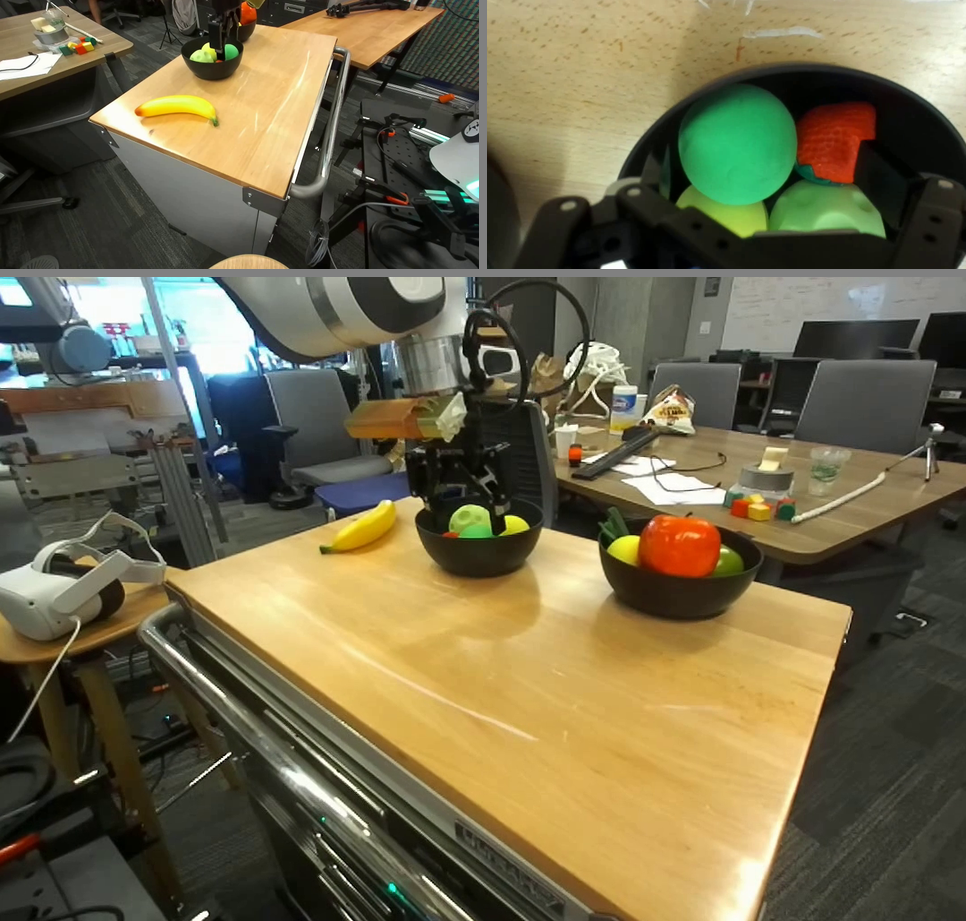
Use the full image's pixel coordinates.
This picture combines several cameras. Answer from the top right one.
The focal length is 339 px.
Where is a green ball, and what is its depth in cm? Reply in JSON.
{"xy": [737, 144], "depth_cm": 15.9}
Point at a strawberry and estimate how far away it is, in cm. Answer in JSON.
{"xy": [834, 139], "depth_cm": 17.4}
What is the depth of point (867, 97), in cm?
18.2
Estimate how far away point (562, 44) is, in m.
0.20
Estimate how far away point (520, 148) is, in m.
0.24
